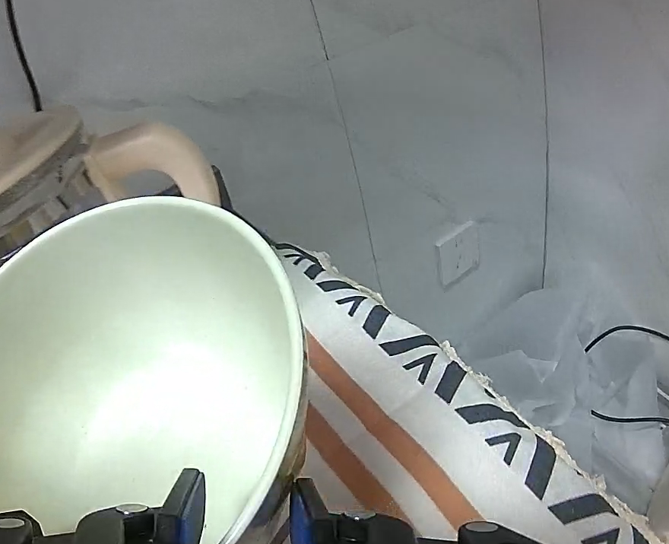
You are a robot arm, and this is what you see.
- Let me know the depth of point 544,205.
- Around 37.9 in.
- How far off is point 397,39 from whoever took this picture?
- Around 24.7 in.
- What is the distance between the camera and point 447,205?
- Around 31.7 in.
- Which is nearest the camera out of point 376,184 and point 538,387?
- Point 376,184.
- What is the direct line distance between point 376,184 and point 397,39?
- Around 7.2 in.
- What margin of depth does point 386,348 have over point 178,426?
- Around 7.7 in.
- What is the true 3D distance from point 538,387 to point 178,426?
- Around 30.5 in.
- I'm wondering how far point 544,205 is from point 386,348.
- Around 27.3 in.
